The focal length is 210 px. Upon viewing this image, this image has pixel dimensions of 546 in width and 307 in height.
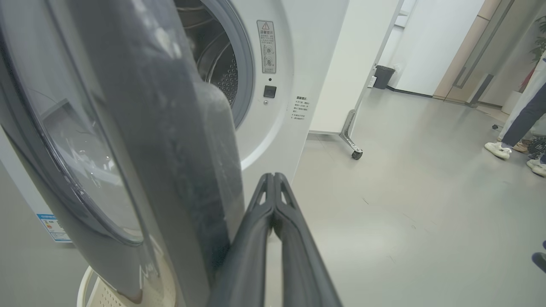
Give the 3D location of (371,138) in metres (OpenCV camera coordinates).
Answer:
(0.707, -0.066, 1.481)

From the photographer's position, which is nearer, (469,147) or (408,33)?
(469,147)

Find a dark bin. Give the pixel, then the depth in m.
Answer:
[383, 76], 3.017 m

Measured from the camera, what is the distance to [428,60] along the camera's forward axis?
264.1 centimetres

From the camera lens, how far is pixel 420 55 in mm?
2610

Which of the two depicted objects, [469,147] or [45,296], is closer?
[45,296]

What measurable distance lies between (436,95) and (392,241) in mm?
3046

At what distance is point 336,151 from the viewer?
1246mm

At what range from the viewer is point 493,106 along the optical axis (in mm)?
3004

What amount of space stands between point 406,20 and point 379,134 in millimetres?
2112

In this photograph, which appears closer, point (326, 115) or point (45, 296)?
point (45, 296)

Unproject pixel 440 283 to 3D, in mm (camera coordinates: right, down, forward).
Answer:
(530, 425, 631)

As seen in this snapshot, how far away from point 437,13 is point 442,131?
5.123 feet

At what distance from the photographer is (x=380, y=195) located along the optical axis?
95.9 centimetres

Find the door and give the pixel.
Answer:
(127,127)

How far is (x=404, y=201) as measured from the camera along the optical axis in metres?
0.949

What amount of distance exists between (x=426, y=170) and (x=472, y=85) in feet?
8.797

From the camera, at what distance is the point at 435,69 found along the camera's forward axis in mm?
2697

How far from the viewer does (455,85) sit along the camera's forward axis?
2802mm
